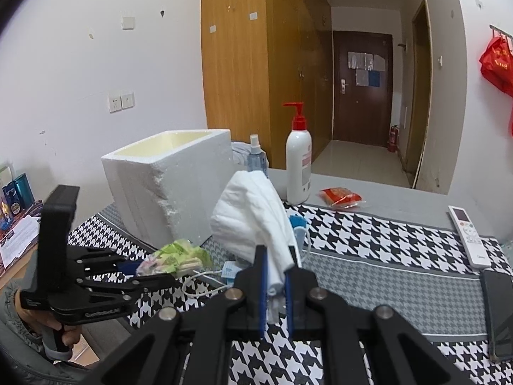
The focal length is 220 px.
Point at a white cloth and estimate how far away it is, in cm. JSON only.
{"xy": [249, 216], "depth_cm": 13.7}
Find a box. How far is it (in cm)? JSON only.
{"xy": [167, 181], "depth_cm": 24.8}
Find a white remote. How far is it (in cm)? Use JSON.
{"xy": [459, 216], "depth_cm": 32.8}
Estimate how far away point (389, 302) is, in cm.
21.9
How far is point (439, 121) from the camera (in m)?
1.24
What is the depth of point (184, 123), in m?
1.46
